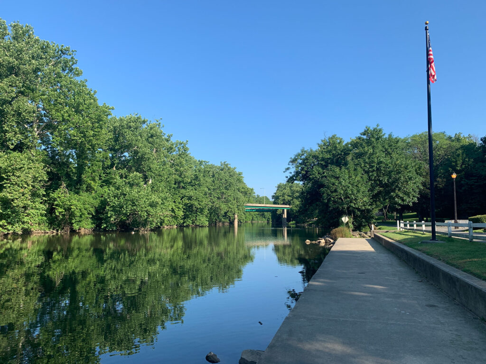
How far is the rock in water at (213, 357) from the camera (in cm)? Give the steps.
Edges: (206, 354), (219, 362)
True size ≈ 32.8 cm
Size in pixels = √((219 − 206)² + (362 − 354)²) = 15 px
Focal length ≈ 330 px
Depth = focal length × true size / size in pixels = 330 × 32.8 / 15 = 721.6 cm
